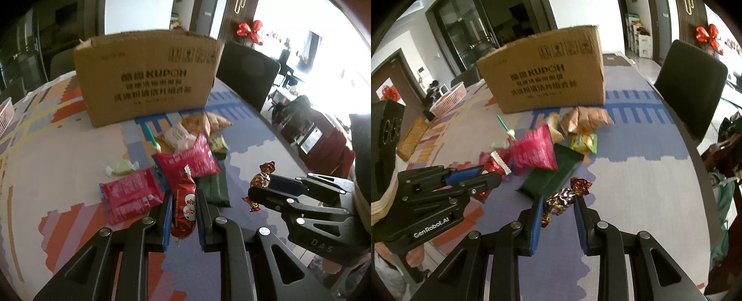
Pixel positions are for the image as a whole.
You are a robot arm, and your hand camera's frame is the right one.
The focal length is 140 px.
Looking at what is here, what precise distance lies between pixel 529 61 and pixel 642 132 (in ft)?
0.713

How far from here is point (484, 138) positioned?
284 millimetres

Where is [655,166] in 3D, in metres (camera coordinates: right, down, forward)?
(0.128, 0.009, 0.159)

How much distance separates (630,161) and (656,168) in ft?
0.124

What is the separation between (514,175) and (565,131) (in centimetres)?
9.9

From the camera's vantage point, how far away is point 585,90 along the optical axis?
22.6 centimetres

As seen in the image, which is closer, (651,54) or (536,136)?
(536,136)

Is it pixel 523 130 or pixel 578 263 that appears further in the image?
pixel 523 130

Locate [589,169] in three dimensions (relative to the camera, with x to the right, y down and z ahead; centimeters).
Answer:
(4.0, 1.3, 18.2)

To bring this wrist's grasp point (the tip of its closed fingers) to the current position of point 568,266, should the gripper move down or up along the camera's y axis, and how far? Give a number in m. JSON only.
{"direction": "down", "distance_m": 0.074}

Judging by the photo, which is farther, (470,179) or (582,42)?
(582,42)

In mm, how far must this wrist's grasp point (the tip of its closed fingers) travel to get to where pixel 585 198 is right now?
45

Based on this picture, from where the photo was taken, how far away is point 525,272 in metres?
0.119

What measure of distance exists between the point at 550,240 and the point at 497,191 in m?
0.108

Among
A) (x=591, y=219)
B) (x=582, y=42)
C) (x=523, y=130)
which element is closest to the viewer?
(x=591, y=219)

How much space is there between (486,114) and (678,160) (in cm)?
44.9

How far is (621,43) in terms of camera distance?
0.915 m

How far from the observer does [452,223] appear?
7.2cm

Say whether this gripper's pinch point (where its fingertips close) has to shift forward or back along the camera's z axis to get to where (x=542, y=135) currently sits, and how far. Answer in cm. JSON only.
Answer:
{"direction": "forward", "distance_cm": 4.1}

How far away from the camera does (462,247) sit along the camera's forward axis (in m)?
0.050

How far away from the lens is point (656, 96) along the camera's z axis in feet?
0.780

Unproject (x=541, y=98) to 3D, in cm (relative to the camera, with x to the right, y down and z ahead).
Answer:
(-3.4, -11.9, 26.1)

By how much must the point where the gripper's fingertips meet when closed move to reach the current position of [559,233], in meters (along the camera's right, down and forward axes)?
(0.000, 0.045, 0.013)

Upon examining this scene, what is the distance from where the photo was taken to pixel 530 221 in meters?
0.078

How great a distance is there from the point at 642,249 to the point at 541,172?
147mm

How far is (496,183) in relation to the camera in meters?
0.141

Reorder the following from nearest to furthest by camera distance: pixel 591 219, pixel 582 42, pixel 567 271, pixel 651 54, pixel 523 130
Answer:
pixel 591 219, pixel 567 271, pixel 582 42, pixel 523 130, pixel 651 54
